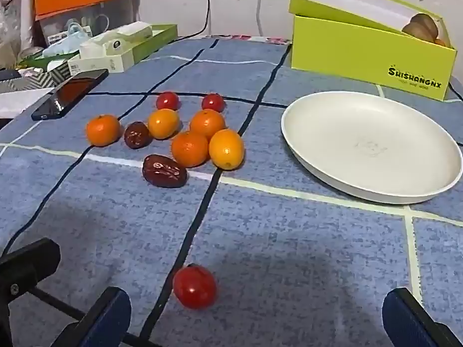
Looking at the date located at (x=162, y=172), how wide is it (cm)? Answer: 2.6 cm
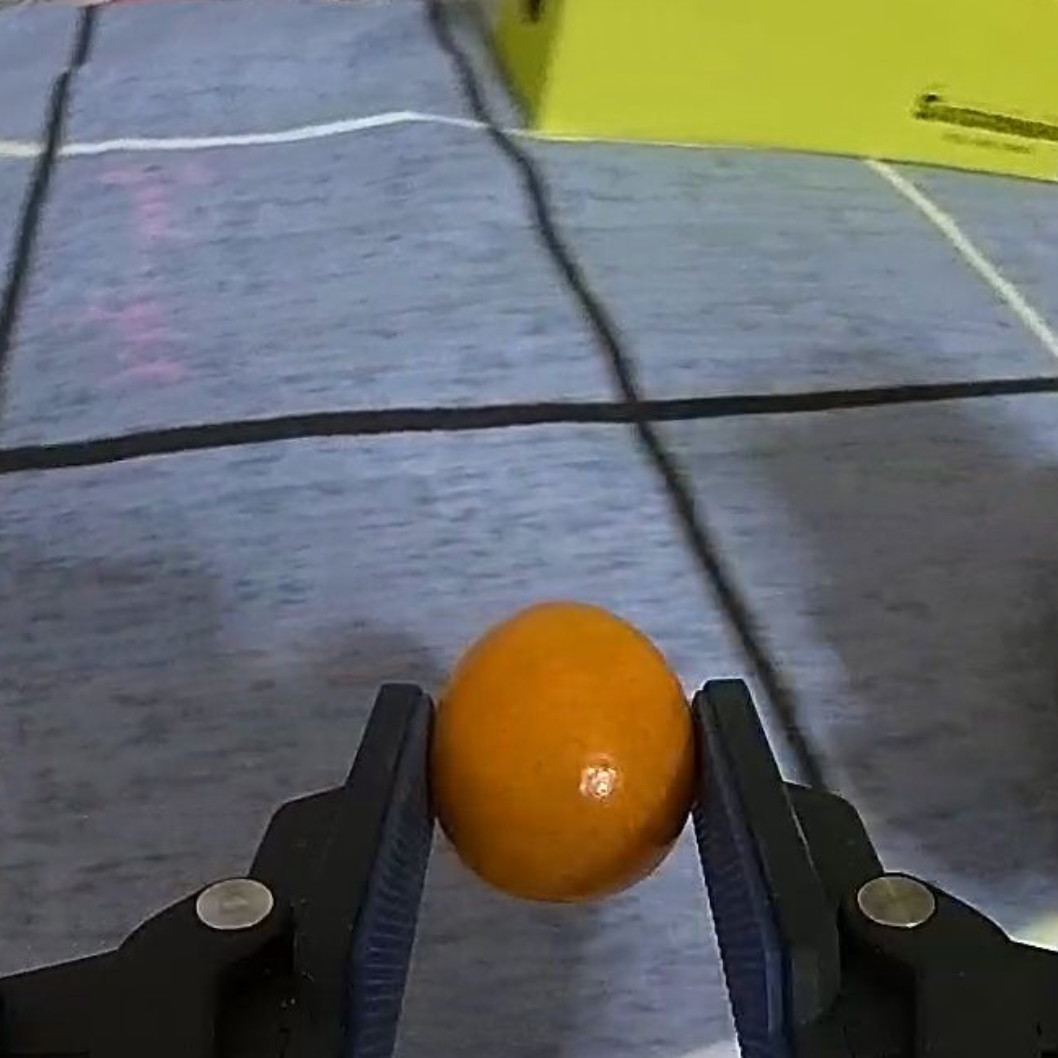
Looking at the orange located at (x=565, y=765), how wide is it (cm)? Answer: 2.9 cm
